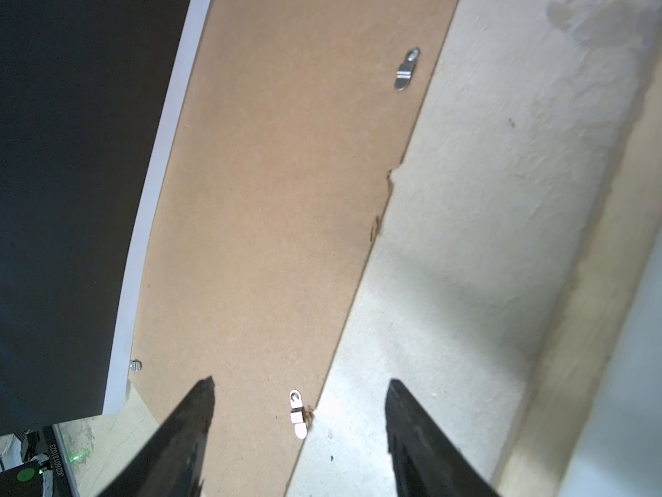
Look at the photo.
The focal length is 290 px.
Question: In this picture, the small metal turn clip seen at column 405, row 69 is left of the gripper or right?
Answer: right

Question: the brown backing board seen at column 296, row 122 less than 9cm from the end effector fingertips
Answer: no

Question: How far does the hand need to go straight ahead to be even with the small metal turn clip seen at column 405, row 69 (centimetres)?
Answer: approximately 12cm

